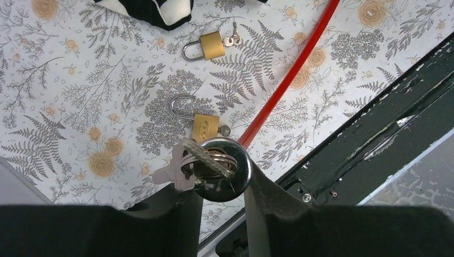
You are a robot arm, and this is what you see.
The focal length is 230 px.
> What would the brass padlock seen at x=210, y=40 measure tip to tip?
Approximately 0.066 meters
> Estimate the camera's range to the brass padlock seen at x=210, y=40.
Approximately 0.351 meters
> The brass padlock seen at x=210, y=40: how wide?
Approximately 0.032 meters
> If I drew a straight line from the brass padlock seen at x=210, y=40 to the black-and-white striped cloth seen at x=166, y=13, how long would it be?
Approximately 0.072 meters
